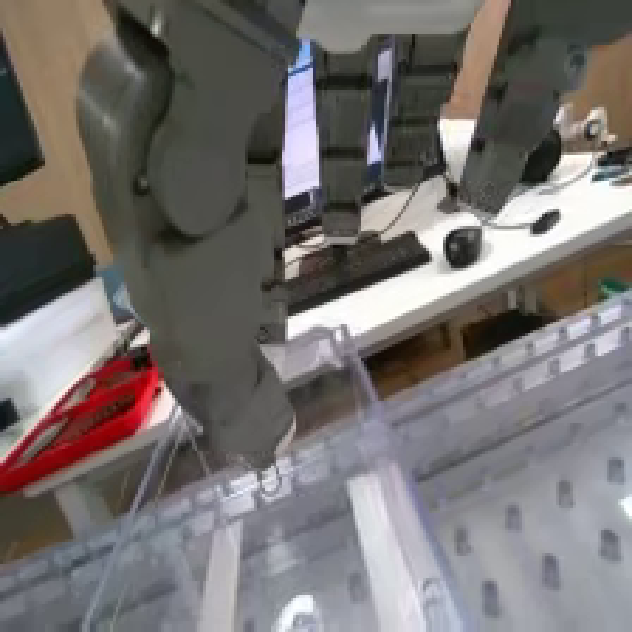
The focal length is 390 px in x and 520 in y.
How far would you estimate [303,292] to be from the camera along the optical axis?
0.759m

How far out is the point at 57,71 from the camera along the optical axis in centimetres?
227.1

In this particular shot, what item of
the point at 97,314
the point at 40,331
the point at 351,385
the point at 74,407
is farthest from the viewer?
the point at 97,314

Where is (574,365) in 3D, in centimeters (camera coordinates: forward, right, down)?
(24.0, 15.9, 2.4)

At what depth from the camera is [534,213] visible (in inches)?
28.43

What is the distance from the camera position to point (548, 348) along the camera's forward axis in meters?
0.263

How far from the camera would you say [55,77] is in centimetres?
227.4

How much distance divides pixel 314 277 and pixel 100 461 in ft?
1.506

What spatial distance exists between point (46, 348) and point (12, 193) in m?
2.089

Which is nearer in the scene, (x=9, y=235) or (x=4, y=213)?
(x=9, y=235)

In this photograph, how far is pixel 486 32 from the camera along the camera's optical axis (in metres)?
2.310

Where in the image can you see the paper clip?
(269, 483)

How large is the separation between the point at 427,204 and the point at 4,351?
102.3 centimetres

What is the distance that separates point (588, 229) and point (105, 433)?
735 millimetres

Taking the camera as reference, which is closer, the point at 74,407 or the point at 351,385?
the point at 351,385

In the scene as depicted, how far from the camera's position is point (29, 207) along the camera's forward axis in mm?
2398

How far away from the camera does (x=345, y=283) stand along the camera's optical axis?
2.353 feet

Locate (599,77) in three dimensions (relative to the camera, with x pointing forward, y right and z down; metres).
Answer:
(2.602, 1.894, -1.213)
